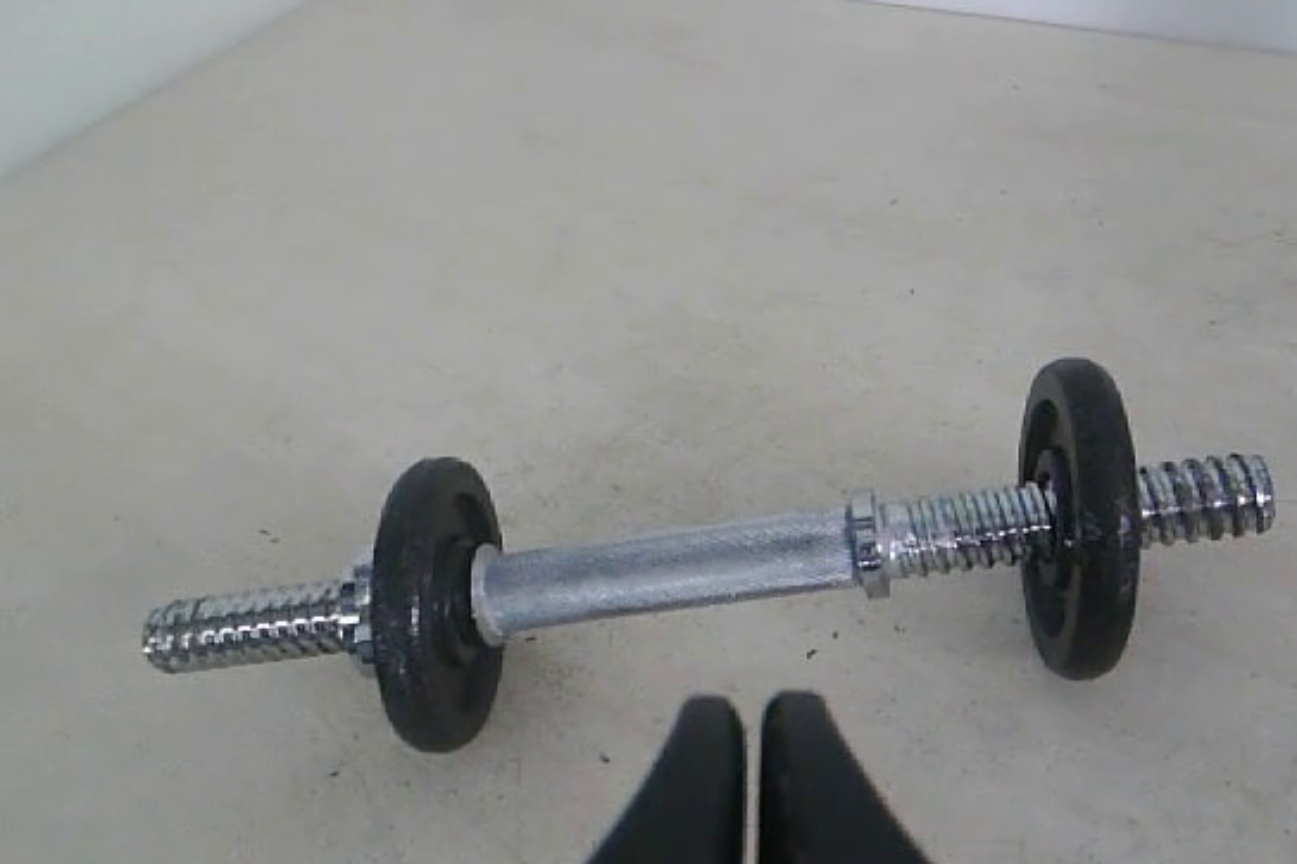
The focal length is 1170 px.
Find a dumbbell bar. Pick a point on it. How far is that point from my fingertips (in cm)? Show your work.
Where the fingertips would meet: pixel (749, 772), depth: about 12.0 cm
Dumbbell bar: pixel (431, 605), depth: about 33.8 cm
Ahead = object depth - fingertip depth = 33.8 - 12.0 = 21.8 cm
Right of the fingertips: about -9.2 cm
Down from the fingertips: about 1.0 cm
Distance = sqrt(ahead^2 + right^2 + down^2) = sqrt(21.8^2 + (-9.2)^2 + 1.0^2) = 23.7 cm
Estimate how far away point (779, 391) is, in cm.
49.1
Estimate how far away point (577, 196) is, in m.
0.65
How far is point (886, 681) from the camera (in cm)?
37.5
